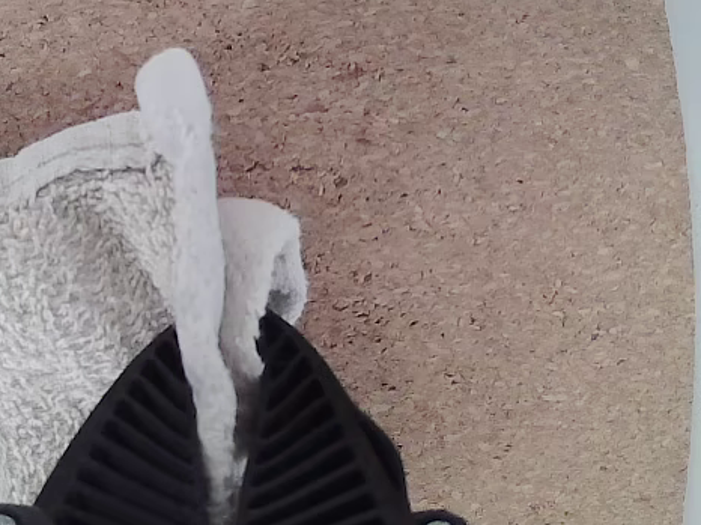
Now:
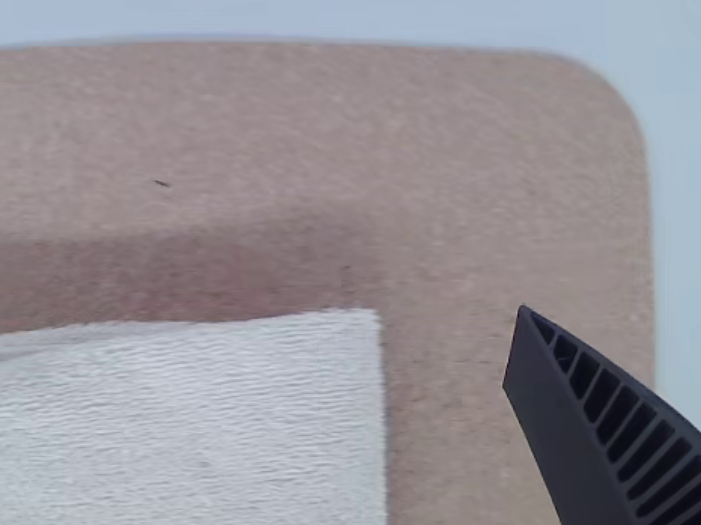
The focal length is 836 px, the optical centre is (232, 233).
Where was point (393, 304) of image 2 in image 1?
[23, 70]
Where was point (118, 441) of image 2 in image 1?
out of view
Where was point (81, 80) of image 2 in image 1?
out of view
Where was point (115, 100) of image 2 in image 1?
out of view
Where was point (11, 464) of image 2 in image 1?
out of view
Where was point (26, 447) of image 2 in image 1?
out of view
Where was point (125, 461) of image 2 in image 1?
out of view
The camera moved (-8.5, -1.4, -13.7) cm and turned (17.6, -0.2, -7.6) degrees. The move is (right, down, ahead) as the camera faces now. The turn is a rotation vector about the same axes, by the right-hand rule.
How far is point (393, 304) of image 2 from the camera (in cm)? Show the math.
Match in image 1: (23, 70)
Lens distortion: too large to triangulate
Estimated depth ≈ 26.9 cm
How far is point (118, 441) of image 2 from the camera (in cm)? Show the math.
Match in image 1: out of view, so can't triangulate
Estimated depth ≈ 26.6 cm
